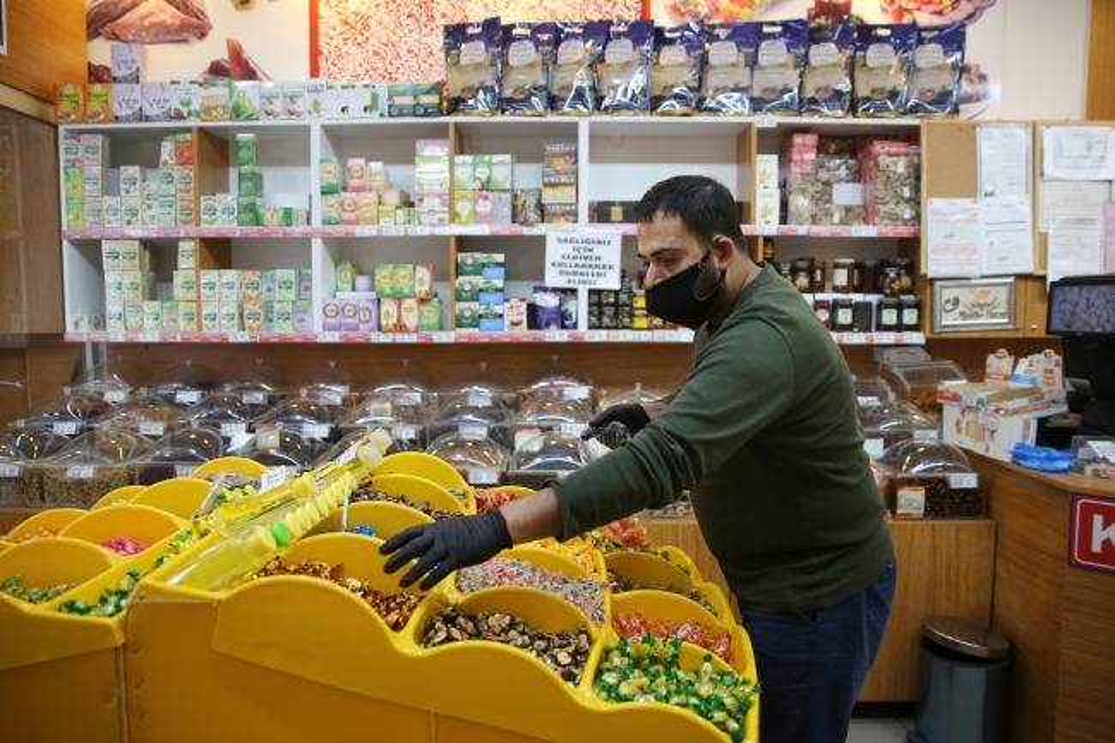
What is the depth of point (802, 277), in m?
3.324
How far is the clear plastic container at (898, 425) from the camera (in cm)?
298.8
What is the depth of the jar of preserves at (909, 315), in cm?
326.2
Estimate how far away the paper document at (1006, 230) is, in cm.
324.0
